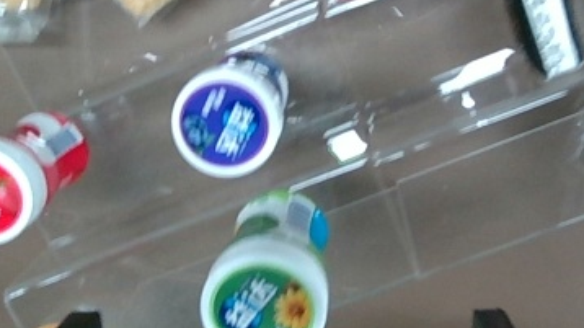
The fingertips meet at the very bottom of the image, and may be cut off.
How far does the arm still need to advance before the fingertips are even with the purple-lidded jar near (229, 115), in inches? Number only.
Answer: 6.4
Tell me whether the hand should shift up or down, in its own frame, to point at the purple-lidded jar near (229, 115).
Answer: up
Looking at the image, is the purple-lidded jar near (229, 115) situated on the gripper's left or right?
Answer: left
